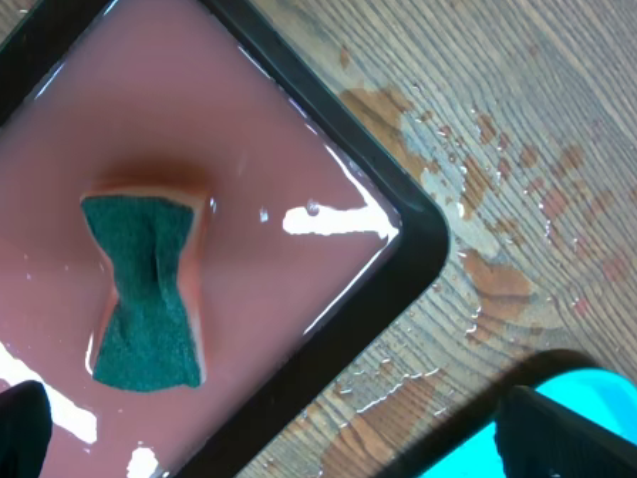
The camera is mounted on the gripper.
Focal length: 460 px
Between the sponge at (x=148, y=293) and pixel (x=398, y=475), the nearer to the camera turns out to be the sponge at (x=148, y=293).
